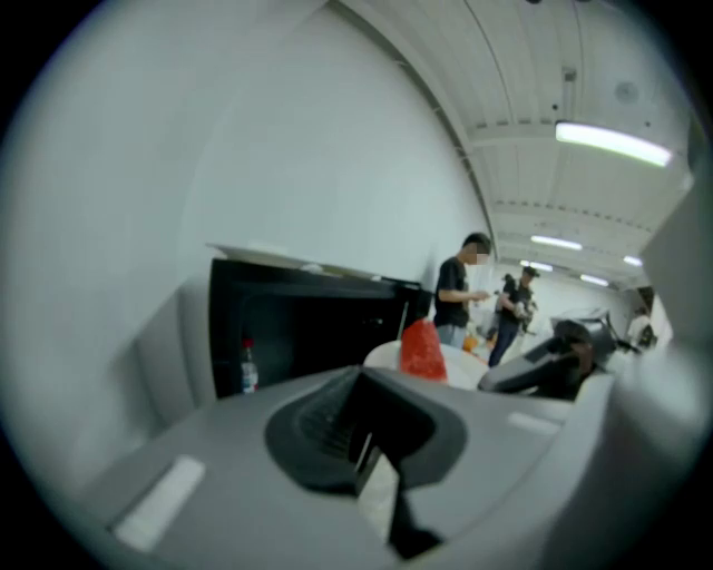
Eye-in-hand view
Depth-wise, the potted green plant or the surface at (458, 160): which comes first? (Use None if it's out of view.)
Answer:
None
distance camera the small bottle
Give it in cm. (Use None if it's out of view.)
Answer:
40.0
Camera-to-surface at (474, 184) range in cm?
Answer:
208.2
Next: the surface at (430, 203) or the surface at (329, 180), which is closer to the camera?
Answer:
surface at (329, 180)
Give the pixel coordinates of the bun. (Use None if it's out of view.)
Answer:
None
